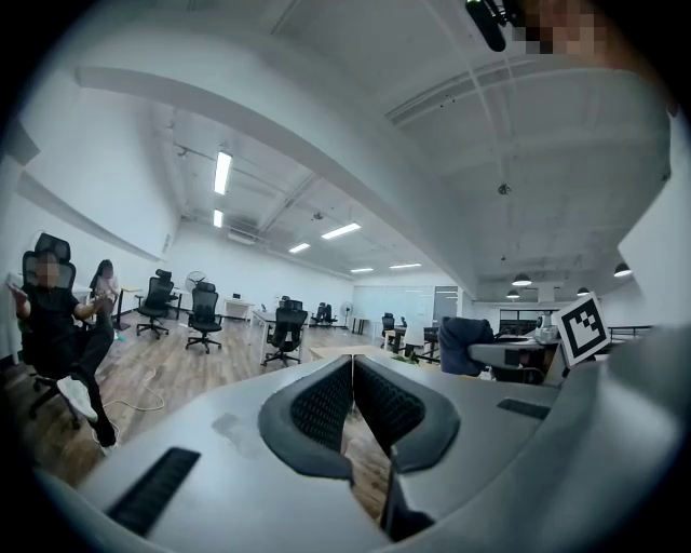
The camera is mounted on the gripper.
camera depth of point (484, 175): 199 cm
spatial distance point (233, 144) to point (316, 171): 223 cm
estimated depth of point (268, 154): 221 cm
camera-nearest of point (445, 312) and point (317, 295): Point (445, 312)
